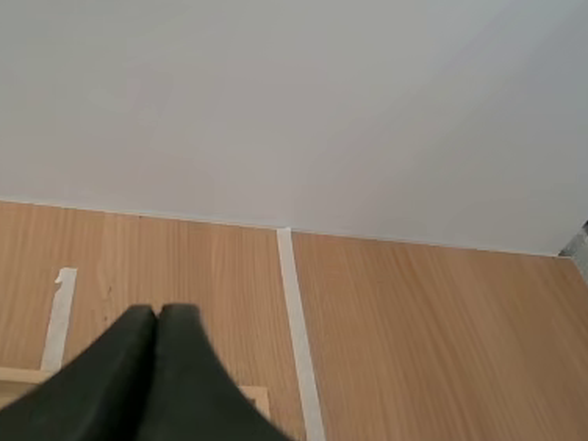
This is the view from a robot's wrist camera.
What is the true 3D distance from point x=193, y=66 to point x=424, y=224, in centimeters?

Roughly 24.4 centimeters

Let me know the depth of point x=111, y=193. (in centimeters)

Roughly 45.0 centimeters

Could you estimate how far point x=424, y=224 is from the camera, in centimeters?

Roughly 51.9 centimeters

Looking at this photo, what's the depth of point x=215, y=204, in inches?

Roughly 18.6 inches

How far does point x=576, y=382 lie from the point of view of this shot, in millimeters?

Roughly 477 millimeters

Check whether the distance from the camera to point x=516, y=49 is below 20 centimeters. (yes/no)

No

